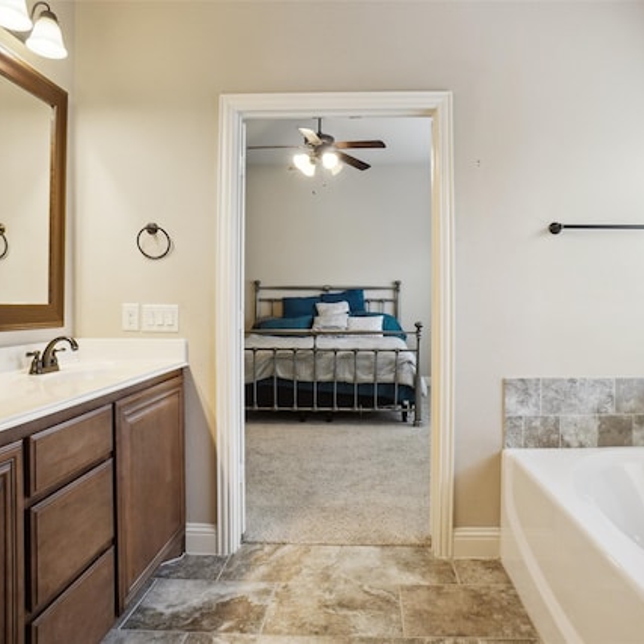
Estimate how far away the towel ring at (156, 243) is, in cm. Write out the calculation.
Opposite edges: (154, 222), (154, 260)
Physical span ≈ 17.6 cm
Apparent span = 260 - 222 = 38 px
Focal length ≈ 430 px
Depth = focal length · physical span / apparent span = 430 · 17.6 / 38 = 199.2 cm
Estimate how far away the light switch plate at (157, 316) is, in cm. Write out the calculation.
Opposite edges: (140, 318), (179, 318)
Physical span ≈ 17.6 cm
Apparent span = 179 - 140 = 39 px
Depth = focal length · physical span / apparent span = 430 · 17.6 / 39 = 194.1 cm
